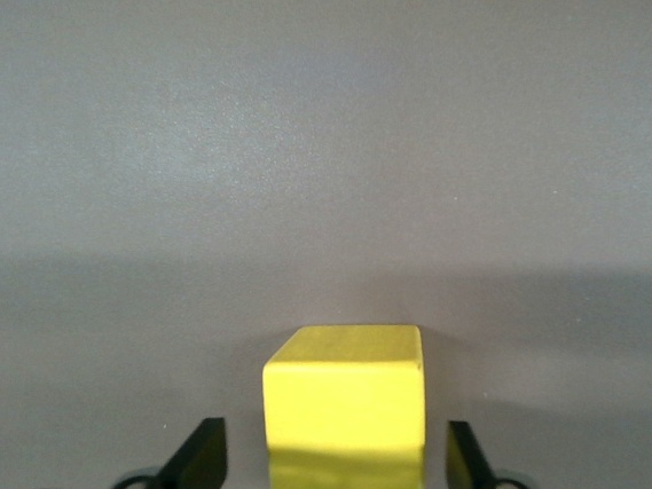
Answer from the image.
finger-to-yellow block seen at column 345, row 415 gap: 3.3 cm
